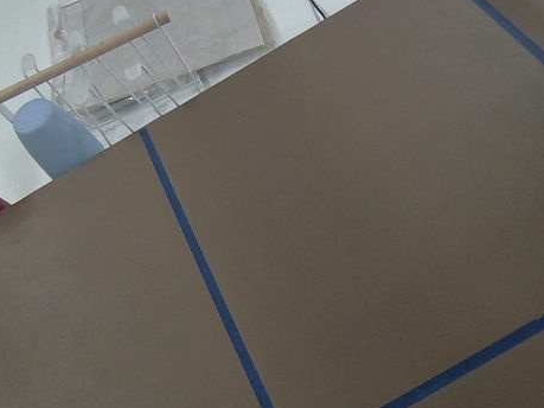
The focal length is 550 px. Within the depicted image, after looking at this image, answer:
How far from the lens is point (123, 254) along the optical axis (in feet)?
1.936

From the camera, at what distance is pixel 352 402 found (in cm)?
47.3

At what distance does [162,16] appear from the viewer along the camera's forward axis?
0.625 meters

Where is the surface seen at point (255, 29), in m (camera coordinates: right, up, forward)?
(-0.024, 0.258, 0.804)

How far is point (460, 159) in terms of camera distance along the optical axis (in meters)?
0.538

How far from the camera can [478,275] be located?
49.0 centimetres

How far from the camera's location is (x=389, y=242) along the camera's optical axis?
1.714 ft

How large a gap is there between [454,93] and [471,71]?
0.101ft

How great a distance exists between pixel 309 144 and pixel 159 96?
1.031ft

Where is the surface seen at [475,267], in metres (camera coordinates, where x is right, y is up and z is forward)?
(0.178, -0.055, 0.493)

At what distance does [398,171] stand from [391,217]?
5.0 centimetres

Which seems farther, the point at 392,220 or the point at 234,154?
the point at 234,154

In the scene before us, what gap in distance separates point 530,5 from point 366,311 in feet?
1.221

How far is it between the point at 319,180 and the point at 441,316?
0.175 m

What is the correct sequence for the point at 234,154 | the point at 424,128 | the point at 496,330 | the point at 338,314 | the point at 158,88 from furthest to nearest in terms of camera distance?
the point at 158,88 > the point at 234,154 > the point at 424,128 > the point at 338,314 > the point at 496,330

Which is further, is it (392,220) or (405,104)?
(405,104)

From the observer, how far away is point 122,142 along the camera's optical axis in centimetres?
65.3

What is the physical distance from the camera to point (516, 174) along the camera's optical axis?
51.8 centimetres

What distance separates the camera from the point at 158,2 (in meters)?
0.885

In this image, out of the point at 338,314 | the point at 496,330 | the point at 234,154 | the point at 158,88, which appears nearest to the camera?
the point at 496,330

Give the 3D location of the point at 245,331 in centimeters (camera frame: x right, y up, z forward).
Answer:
(-2.5, -11.9, 52.2)

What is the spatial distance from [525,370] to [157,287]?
0.342 m

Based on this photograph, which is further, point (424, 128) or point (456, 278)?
point (424, 128)
